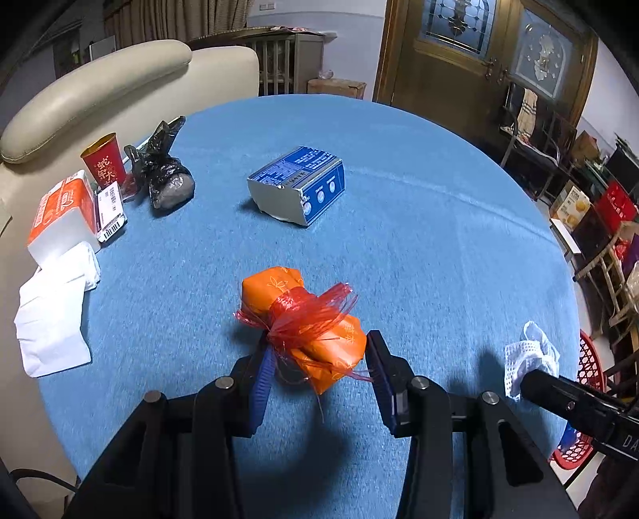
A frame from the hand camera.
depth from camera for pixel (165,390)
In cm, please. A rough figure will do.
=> 14
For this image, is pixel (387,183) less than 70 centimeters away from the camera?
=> yes
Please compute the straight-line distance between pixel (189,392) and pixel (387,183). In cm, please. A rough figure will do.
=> 31
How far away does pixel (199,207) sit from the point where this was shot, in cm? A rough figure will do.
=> 25
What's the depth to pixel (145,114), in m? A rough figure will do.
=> 0.37
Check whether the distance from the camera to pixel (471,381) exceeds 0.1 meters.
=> yes
